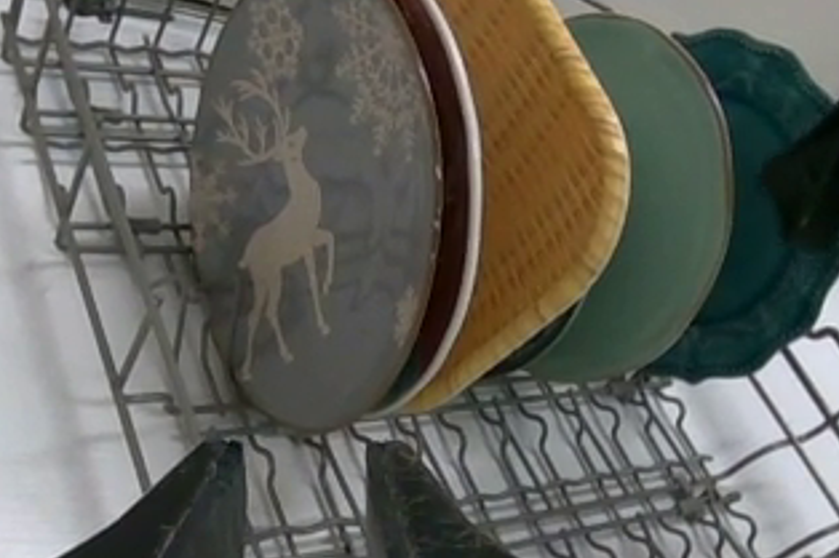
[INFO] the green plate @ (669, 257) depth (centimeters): 50.3
